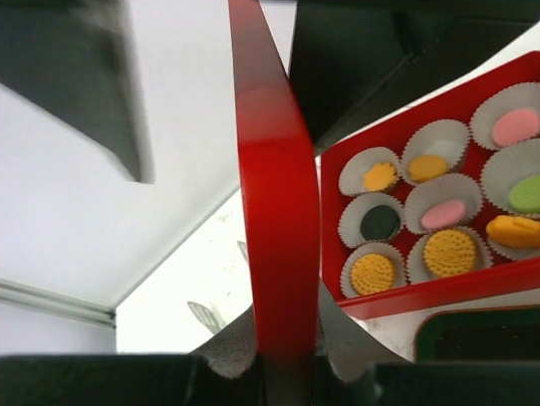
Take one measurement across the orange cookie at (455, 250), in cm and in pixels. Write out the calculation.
True span ≈ 4.9 cm
Edge pixels: (423, 258), (476, 246)
Apparent span = √((476 - 423)² + (258 - 246)²) = 54 px
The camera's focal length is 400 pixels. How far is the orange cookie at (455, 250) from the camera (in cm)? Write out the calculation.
Depth = focal length · true span / apparent span = 400 · 4.9 / 54 = 36.3 cm
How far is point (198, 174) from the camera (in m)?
0.664
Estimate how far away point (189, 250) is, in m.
0.701
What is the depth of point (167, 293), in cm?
69.3
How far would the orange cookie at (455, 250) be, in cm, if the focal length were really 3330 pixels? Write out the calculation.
Depth = focal length · true span / apparent span = 3330 · 4.9 / 54 = 302.2 cm
